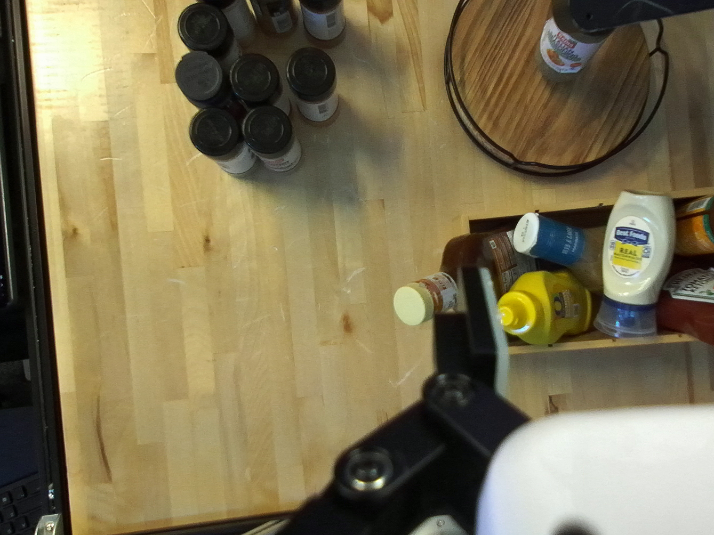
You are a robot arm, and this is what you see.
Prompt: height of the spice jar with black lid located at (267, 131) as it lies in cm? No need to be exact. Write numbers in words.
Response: Eleven centimetres.

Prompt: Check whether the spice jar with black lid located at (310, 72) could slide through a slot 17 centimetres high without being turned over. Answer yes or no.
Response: Yes.

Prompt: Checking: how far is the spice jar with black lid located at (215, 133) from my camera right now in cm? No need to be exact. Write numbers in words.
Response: Fifty centimetres.

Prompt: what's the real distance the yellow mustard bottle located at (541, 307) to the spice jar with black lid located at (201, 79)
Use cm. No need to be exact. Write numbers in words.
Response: Thirty-seven centimetres.

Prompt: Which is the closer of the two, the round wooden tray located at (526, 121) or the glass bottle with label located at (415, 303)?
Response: The glass bottle with label.

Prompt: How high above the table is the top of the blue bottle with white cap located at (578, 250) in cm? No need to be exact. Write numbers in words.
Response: Eleven centimetres.

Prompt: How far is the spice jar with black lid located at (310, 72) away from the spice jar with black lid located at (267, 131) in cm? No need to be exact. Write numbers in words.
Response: Seven centimetres.

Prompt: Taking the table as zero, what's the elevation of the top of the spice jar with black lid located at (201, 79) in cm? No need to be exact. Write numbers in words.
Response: Eleven centimetres.

